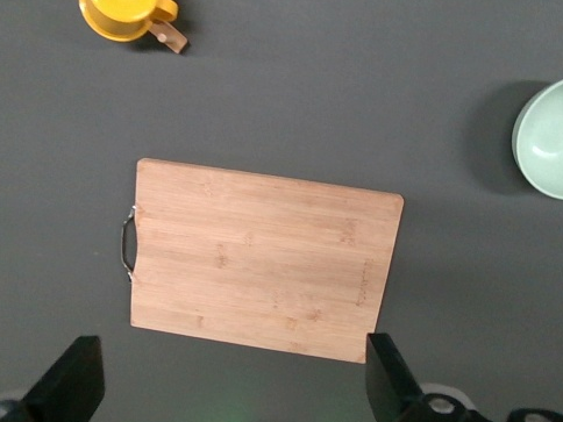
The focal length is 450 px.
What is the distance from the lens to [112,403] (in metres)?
0.68

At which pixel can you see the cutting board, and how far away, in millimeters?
(261,259), 582 millimeters

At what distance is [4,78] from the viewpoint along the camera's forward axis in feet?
1.75

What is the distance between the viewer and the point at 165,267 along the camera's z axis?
0.59 meters

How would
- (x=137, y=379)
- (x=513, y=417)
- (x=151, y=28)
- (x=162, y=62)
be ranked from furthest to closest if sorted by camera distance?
(x=137, y=379) > (x=162, y=62) > (x=151, y=28) > (x=513, y=417)

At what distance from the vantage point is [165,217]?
1.870 feet

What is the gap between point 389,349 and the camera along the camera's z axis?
138 millimetres

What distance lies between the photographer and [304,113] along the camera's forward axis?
534 millimetres

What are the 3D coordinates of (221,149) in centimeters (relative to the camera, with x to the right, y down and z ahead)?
(-7.4, -7.6, 55.1)

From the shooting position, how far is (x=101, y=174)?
22.33 inches

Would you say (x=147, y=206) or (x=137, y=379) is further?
(x=137, y=379)

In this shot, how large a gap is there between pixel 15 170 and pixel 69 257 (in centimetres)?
13.4

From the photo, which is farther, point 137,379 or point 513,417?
point 137,379

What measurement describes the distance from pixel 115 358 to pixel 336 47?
523 mm

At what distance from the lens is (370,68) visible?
1.693 feet

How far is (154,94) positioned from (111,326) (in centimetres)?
33.2

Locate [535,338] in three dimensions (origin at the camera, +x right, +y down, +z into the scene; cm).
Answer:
(33.5, 16.9, 61.2)

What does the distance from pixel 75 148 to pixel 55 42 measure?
129 millimetres
